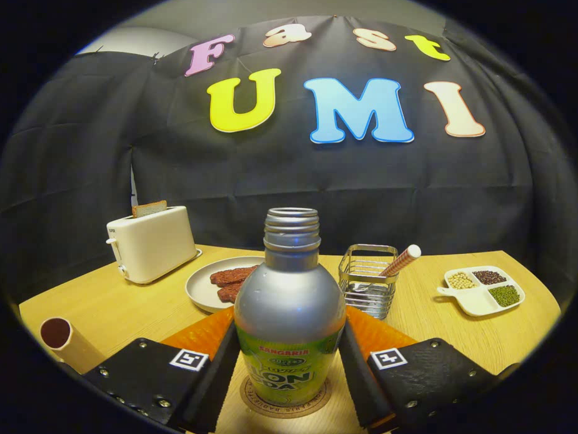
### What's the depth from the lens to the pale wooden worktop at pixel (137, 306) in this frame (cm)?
around 26.1 cm

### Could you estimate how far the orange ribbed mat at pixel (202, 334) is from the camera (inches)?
around 3.6 in

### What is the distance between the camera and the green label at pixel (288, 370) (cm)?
around 8.6 cm

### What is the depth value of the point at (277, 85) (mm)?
around 597 mm

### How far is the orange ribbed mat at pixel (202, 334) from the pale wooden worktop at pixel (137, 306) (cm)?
around 30.4 cm

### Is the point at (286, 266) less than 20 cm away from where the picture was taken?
yes

